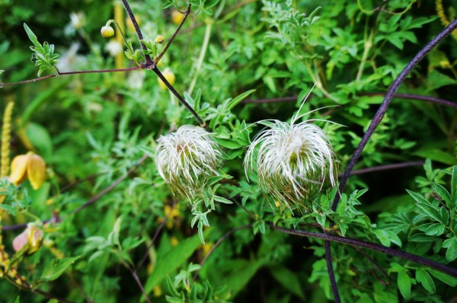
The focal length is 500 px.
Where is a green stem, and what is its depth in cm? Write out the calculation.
Position in the image: (201, 56)
Endpoints: (190, 94), (211, 22)
Apparent size = √((211 − 190)² + (94 − 22)²) = 75 px
Actual size ≈ 5.6 cm
Distance from the camera = focal length × actual size / apparent size = 500 × 5.6 / 75 = 37.3 cm
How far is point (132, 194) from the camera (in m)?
0.387
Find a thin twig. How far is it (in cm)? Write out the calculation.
Position in the image: (90, 200)
Endpoints: (1, 229), (148, 156)
Apparent size = √((148 − 1)² + (229 − 156)²) = 164 px
Actual size ≈ 12.1 cm
Distance from the camera = focal length × actual size / apparent size = 500 × 12.1 / 164 = 36.9 cm
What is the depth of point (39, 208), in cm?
42.9
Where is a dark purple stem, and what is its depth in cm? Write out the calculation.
Position in the image: (384, 167)
Endpoints: (338, 175), (423, 162)
Apparent size = √((423 − 338)² + (175 − 162)²) = 86 px
Actual size ≈ 5.7 cm
Distance from the camera = focal length × actual size / apparent size = 500 × 5.7 / 86 = 33.1 cm
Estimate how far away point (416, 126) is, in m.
0.389
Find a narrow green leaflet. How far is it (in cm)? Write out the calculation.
Position in the image: (57, 268)
Endpoints: (40, 278), (80, 256)
Apparent size = √((80 − 40)² + (278 − 256)²) = 46 px
Actual size ≈ 3.0 cm
Distance from the camera = focal length × actual size / apparent size = 500 × 3.0 / 46 = 32.6 cm
